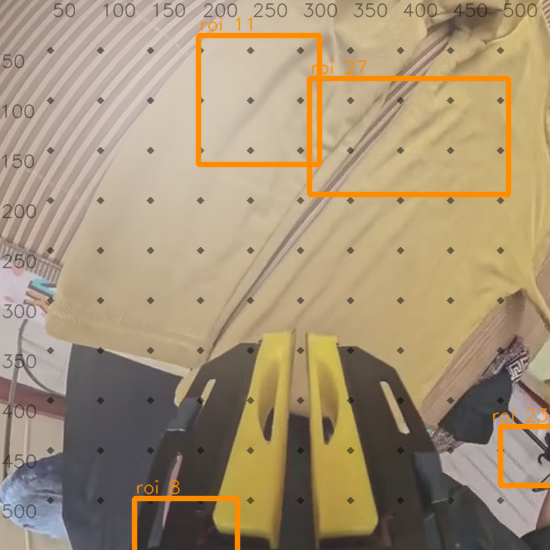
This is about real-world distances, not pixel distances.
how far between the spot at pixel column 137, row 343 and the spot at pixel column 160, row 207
approx 0.104 m

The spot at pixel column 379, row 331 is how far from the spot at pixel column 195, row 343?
About 0.210 m, straight-line.

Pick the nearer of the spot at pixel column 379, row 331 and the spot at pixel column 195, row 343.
The spot at pixel column 195, row 343, by the look of it.

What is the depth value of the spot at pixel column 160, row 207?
Roughly 0.194 m.

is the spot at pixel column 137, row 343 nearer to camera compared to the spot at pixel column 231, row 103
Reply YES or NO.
NO

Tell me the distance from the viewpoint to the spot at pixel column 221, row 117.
0.186 m, roughly.

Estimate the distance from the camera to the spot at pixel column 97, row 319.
Depth: 0.202 m.

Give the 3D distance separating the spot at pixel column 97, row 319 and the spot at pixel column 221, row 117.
0.159 m or so.

